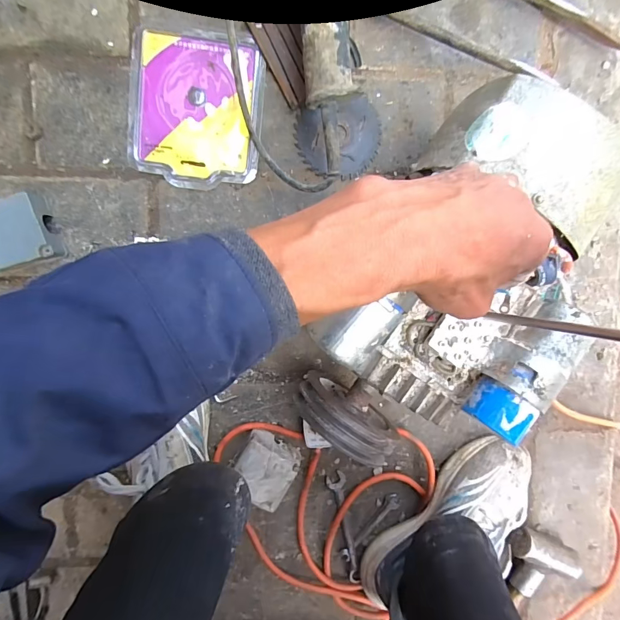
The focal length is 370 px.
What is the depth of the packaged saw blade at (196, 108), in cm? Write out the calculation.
Edge pixels: (196, 30), (196, 190)
Real size parallel to the image plane ≈ 18.3 cm
Size in the image = 190 - 30 = 160 px
Depth = focal length × real size / size in the image = 370 × 18.3 / 160 = 42.3 cm
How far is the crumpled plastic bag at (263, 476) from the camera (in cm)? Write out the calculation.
Edge pixels: (286, 443), (254, 505)
Real size parallel to the image plane ≈ 8.8 cm
Size in the image = √((286 - 254)² + (505 - 443)²) = 70 px
Depth = focal length × real size / size in the image = 370 × 8.8 / 70 = 46.5 cm
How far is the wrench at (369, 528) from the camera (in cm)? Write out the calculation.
Edge pixels: (398, 495), (346, 553)
Real size parallel to the image plane ≈ 10.6 cm
Size in the image = √((398 - 346)² + (553 - 495)²) = 78 px
Depth = focal length × real size / size in the image = 370 × 10.6 / 78 = 50.3 cm
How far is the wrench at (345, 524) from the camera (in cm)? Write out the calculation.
Edge pixels: (335, 470), (351, 582)
Real size parallel to the image plane ≈ 15.1 cm
Size in the image = √((351 - 335)² + (582 - 470)²) = 113 px
Depth = focal length × real size / size in the image = 370 × 15.1 / 113 = 49.4 cm
